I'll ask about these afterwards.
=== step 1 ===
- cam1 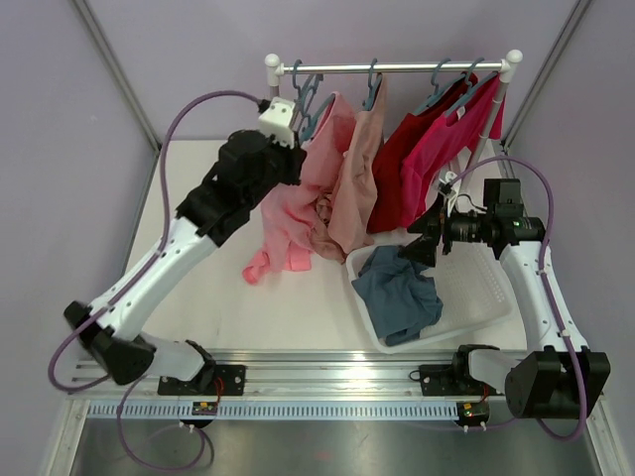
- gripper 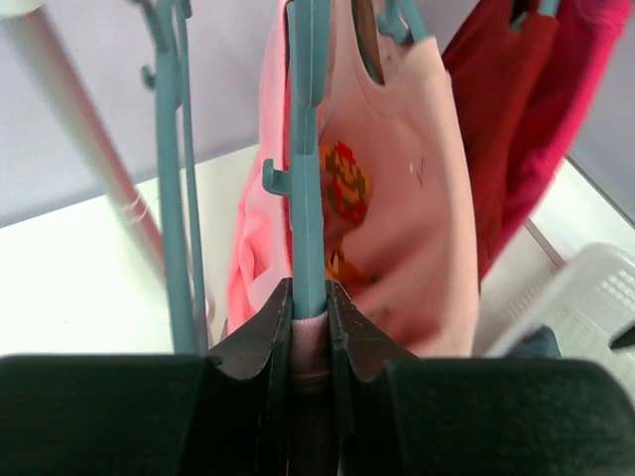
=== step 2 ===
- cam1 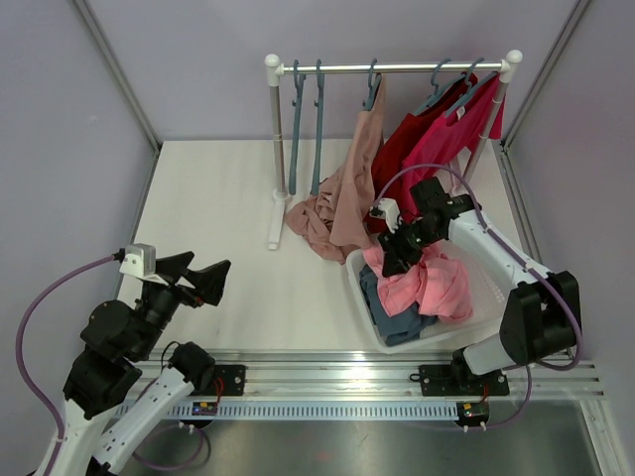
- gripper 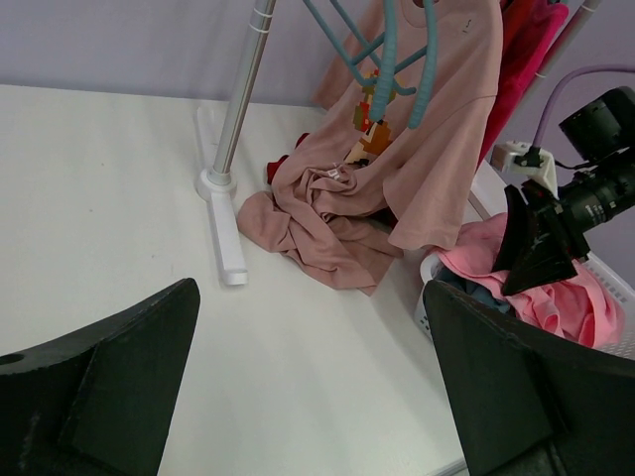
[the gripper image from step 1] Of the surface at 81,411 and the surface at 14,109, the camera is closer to the surface at 81,411.
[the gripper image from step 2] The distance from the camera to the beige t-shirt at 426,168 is 0.425m.
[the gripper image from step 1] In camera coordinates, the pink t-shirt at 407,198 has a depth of 0.247m.
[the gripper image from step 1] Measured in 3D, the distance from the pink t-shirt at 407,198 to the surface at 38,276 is 0.543m.
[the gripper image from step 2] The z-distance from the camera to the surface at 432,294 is 0.148m.
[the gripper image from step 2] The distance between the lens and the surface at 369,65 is 0.588m.
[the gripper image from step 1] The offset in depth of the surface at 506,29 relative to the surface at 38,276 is -0.223m.
